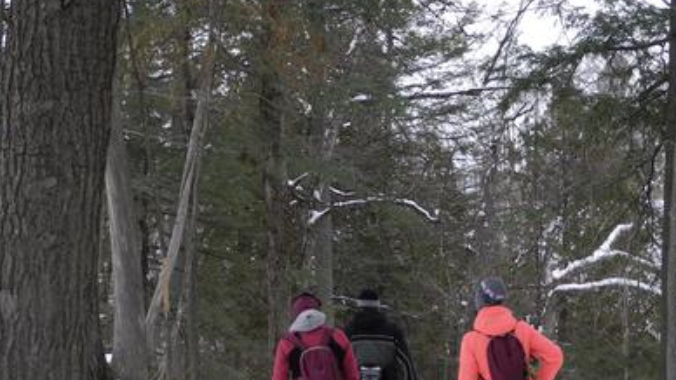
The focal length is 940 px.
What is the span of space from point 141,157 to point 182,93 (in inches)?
113

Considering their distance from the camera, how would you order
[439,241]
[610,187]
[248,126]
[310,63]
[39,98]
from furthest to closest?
[439,241]
[248,126]
[310,63]
[610,187]
[39,98]

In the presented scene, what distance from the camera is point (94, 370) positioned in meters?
8.54

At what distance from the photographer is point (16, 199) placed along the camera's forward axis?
4.03 meters

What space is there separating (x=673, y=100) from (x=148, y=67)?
25.2 ft

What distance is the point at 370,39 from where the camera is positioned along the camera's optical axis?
16621 mm

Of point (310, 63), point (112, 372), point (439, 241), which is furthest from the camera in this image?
point (439, 241)

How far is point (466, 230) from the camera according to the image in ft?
64.8

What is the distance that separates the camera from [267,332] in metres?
20.5

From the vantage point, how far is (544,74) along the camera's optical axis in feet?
33.5

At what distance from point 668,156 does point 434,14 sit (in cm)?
720

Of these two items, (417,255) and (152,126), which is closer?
(152,126)

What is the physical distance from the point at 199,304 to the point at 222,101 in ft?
14.5

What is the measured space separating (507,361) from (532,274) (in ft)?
48.1

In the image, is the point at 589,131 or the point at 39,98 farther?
the point at 589,131

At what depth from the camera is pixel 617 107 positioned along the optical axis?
10723 millimetres

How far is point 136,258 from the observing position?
978cm

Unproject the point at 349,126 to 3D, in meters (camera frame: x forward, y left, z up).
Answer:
(19.44, -0.21, 1.30)

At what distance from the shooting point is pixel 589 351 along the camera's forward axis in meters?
17.2

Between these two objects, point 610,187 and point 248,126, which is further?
point 248,126

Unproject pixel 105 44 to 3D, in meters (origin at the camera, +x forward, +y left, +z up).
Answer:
(4.25, 1.06, 0.66)

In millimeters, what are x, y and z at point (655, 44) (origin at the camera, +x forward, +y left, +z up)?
(9555, -3103, 1419)

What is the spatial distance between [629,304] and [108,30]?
14761 millimetres
